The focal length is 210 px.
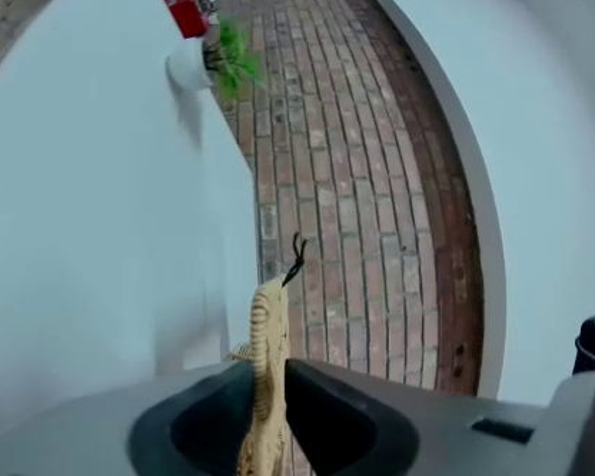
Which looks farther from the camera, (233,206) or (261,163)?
(261,163)

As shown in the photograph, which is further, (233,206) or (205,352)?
(233,206)

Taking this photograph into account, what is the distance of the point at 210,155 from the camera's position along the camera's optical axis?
302 mm

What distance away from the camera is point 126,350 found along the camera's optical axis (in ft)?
0.36

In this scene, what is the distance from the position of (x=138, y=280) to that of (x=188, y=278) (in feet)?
0.25

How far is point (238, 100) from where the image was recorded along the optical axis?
0.69 m

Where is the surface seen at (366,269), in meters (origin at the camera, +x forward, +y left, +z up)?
(0.589, -0.193, -0.085)

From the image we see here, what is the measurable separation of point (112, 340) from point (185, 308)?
3.84 inches

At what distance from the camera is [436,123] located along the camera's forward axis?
2.220ft

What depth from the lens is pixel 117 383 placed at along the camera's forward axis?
0.09m

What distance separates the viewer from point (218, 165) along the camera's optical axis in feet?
1.09

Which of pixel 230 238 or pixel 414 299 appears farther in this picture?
pixel 414 299

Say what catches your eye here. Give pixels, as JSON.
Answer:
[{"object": "lid", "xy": [266, 322]}]

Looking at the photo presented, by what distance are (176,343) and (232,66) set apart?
292mm

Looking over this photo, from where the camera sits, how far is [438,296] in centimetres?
57.7

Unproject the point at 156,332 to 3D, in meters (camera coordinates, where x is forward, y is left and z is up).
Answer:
(0.145, 0.116, -0.078)

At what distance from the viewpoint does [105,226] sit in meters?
0.11

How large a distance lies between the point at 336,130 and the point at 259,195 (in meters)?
0.33
